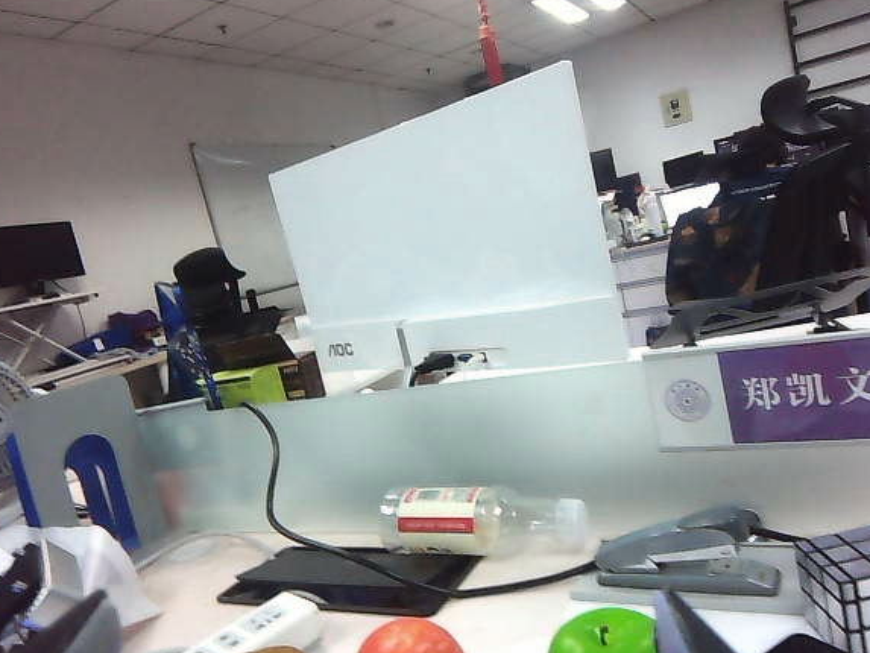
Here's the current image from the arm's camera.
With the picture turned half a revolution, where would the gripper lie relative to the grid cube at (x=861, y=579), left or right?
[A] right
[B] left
A
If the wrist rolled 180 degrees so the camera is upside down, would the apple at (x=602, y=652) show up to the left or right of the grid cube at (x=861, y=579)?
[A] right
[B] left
A
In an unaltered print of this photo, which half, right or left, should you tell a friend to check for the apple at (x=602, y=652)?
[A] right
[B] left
A
